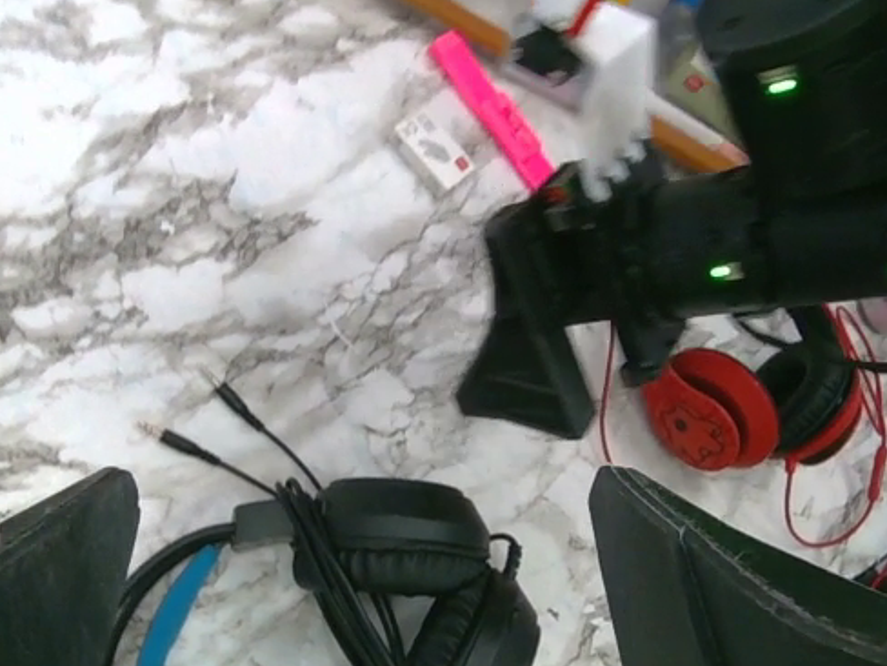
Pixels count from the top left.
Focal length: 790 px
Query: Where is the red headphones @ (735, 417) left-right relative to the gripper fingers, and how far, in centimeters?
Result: Estimate: 21.3 centimeters to the right.
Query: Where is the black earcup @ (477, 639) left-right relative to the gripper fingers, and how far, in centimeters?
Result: Estimate: 4.0 centimeters to the right.
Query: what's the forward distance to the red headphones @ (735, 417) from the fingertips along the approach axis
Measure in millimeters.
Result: Roughly 216 millimeters ahead of the tips.
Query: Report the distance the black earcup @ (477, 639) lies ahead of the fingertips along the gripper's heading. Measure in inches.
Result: 2.4 inches forward.
